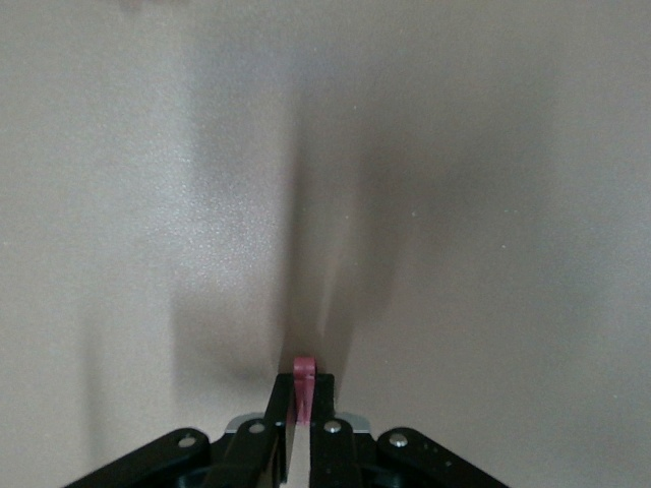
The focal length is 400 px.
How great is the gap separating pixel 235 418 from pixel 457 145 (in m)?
0.133

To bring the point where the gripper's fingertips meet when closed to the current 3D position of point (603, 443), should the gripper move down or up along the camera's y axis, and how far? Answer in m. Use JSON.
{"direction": "down", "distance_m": 0.022}

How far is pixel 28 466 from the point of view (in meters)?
0.154

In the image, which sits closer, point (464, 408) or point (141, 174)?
point (141, 174)

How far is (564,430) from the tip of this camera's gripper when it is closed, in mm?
112

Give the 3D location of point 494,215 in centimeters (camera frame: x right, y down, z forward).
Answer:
(6.3, -1.3, 14.8)

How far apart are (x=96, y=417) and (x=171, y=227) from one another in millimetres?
82

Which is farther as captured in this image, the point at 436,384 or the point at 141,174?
the point at 436,384

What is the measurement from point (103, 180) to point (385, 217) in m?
0.101

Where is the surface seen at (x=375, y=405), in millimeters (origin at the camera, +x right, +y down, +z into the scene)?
(19, 64, 159)

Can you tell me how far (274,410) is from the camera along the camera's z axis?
0.131 meters

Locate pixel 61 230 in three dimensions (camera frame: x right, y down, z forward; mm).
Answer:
(-95, -6, 139)

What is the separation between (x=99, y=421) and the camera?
0.153 metres

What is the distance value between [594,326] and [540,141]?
0.079 m

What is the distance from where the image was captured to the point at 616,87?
0.142m

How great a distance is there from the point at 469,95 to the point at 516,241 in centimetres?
5.7

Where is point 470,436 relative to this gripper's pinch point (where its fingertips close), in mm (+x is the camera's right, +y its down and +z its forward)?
(70, 17, 0)

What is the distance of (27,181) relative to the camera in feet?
0.444

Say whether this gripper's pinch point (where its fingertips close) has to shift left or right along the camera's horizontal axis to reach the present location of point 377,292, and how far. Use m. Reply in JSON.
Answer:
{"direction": "right", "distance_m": 0.029}

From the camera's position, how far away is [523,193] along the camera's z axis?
14.7 centimetres

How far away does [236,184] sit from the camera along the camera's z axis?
140 mm

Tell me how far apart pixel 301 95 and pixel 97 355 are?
0.402ft

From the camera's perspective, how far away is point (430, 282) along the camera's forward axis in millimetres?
151

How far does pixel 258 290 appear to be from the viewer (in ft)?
0.484
